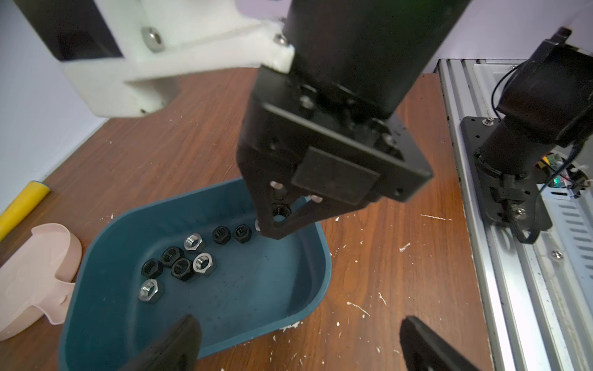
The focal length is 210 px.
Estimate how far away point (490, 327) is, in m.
0.213
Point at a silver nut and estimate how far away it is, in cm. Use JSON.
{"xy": [151, 291], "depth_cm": 25.4}
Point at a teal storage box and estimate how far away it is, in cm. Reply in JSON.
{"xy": [264, 287], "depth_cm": 24.7}
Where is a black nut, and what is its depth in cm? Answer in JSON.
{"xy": [174, 253], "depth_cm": 27.2}
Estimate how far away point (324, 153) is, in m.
0.063
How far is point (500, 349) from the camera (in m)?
0.201
